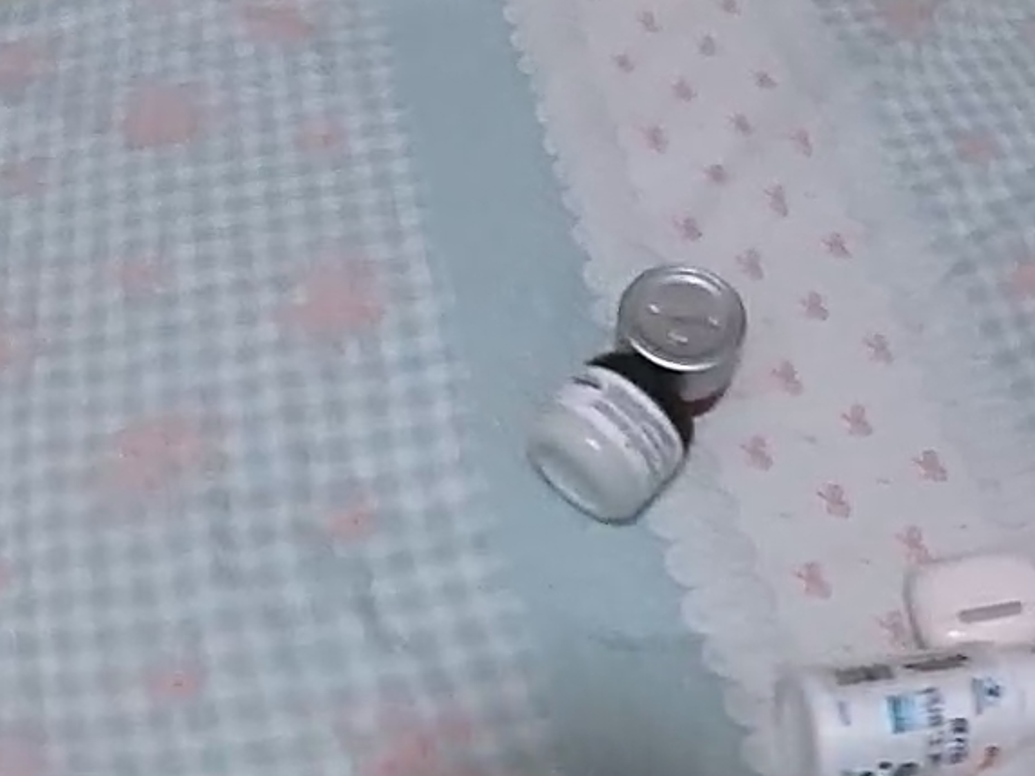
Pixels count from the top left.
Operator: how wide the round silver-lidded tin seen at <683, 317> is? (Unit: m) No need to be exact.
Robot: 0.06
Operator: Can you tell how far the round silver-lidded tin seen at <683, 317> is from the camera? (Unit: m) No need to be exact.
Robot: 0.45
